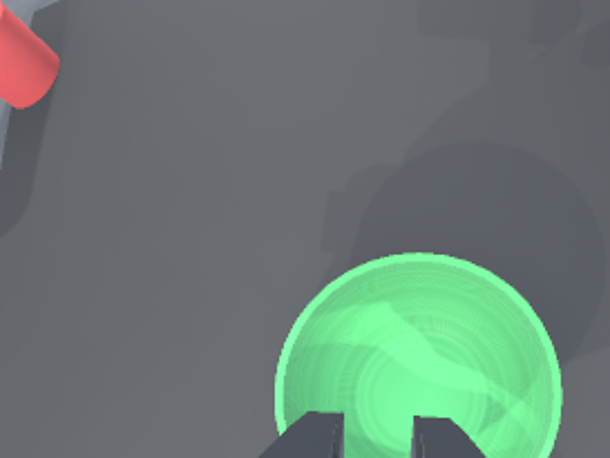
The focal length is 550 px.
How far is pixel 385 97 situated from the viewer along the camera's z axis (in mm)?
270

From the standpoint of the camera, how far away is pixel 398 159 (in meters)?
0.26

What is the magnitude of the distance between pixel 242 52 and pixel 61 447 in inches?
9.19

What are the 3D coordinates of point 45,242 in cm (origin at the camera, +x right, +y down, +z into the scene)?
(-14.9, 0.2, 29.6)

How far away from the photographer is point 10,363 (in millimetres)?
278

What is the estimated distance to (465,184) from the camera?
0.24m

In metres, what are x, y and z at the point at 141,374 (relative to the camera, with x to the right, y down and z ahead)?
(-0.081, 0.068, 0.255)

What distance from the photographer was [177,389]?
0.25 metres

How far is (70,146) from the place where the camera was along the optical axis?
0.31 meters

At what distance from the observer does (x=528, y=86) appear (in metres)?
0.26

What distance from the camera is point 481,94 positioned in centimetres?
25.9
